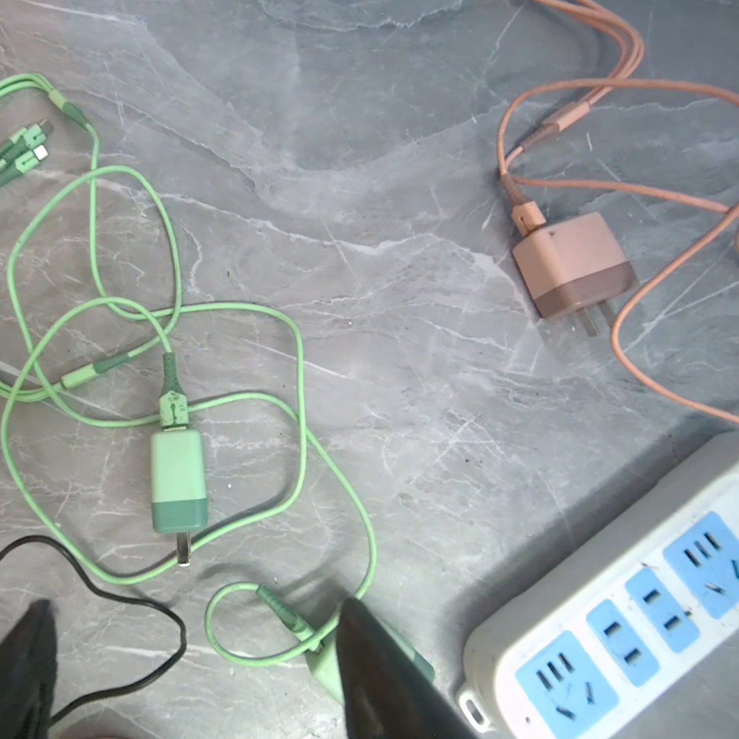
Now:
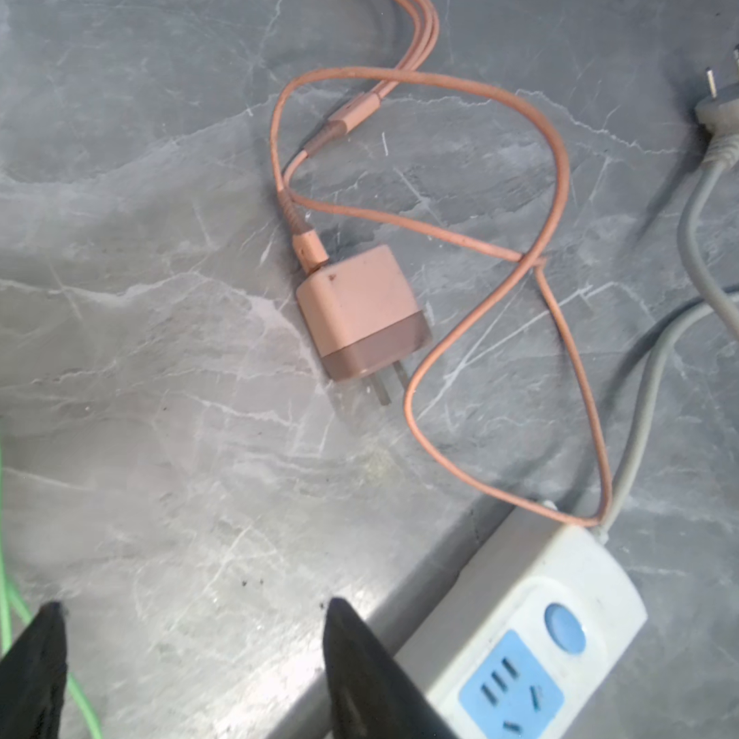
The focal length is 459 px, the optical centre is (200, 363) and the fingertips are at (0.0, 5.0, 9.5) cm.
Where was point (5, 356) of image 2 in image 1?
[294, 284]
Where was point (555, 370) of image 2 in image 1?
out of view
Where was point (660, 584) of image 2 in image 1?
out of view
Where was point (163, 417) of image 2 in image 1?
[405, 334]
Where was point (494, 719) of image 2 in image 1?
[697, 578]
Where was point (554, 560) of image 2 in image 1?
out of view
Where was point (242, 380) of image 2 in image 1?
[467, 313]
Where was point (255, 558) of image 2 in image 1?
[476, 443]
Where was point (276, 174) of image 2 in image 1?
[500, 162]
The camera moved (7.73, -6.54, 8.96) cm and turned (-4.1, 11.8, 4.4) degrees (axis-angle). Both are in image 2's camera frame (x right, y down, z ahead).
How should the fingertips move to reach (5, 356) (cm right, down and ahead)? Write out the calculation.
In image 1: (294, 284)
Lens distortion: small
With the camera's turn undone = (294, 284) rotated by (4.1, -11.8, -4.4) degrees = (191, 248)
Parallax in x = 191 - 5 = 186 px
Pixels from centre = 191 - 200 = -9 px
Depth = (focal length × move right - pixels from centre × move ahead) / parallax = (459 × 7.73 - (-9) × 8.96) / 186 = (3548.07 - (-80.64)) / 186 = 3628.71 / 186 = 19.5 cm
Right of the camera = (x - centre x) × depth / focal length = (5 - 200) × 19.5 / 459 = -8.3 cm
Down from the camera = (y - centre y) × depth / focal length = (356 - 363) × 19.5 / 459 = -0.3 cm
From the fingertips = (right, down, depth) - fingertips = (-8.3, -0.3, 19.5) - (0.0, 5.0, 9.5) = (-8.3, -5.3, 10.0) cm
Between the fingers? no
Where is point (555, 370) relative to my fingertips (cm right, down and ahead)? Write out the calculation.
In image 1: out of view, so can't triangulate
Depth ≈ 23.1 cm
Right of the camera = (x - centre x) × depth / focal length = (555 - 200) × 23.1 / 459 = 17.9 cm
Down from the camera = (y - centre y) × depth / focal length = (370 - 363) × 23.1 / 459 = 0.4 cm
From the fingertips = (right, down, depth) - fingertips = (17.9, 0.4, 23.1) - (0.0, 5.0, 9.5) = (17.9, -4.6, 13.6) cm
Between the fingers? no
